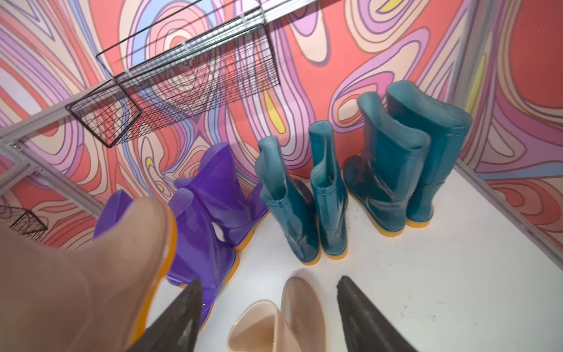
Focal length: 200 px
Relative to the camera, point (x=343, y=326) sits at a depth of 4 inches.
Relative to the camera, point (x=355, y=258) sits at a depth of 18 inches.
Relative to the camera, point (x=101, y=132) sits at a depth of 23 inches.
